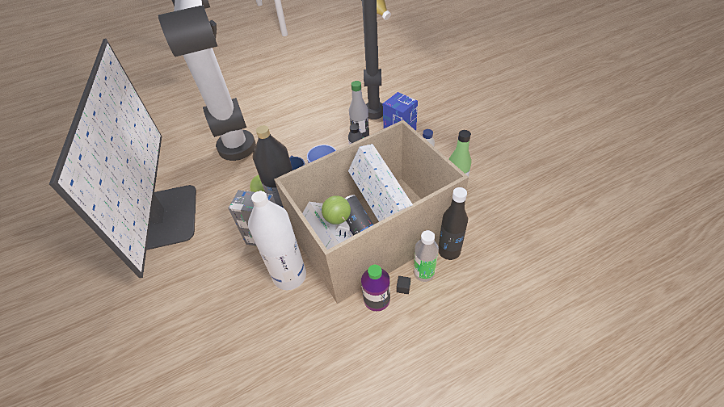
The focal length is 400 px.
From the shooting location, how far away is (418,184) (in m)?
1.163

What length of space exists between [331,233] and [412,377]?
0.368m

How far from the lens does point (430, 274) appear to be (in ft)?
3.253

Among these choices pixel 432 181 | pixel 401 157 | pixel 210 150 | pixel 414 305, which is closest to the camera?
pixel 414 305

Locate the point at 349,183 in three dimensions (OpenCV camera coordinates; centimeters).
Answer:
(-3.5, -5.5, 112.4)

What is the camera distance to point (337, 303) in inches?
38.97

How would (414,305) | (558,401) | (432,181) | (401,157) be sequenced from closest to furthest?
(558,401) → (414,305) → (432,181) → (401,157)

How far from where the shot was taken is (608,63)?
1.577m

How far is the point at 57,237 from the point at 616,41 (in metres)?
2.146

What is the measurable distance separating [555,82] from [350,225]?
41.67 inches

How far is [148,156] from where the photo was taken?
1157 millimetres

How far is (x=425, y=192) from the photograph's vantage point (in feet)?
3.759

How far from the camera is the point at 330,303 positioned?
99.4cm

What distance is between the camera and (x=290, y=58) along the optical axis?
1.747 m

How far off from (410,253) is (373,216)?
18.1cm

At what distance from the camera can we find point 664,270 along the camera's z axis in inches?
39.17

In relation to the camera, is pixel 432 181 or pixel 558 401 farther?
pixel 432 181

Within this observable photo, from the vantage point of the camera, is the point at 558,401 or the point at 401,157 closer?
the point at 558,401

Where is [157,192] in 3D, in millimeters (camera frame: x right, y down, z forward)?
(-636, -34, 1262)

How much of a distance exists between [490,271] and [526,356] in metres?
0.216

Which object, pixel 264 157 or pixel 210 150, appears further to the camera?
pixel 210 150

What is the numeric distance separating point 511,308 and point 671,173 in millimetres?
699

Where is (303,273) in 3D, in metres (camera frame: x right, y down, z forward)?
(-0.148, 0.177, 1.023)
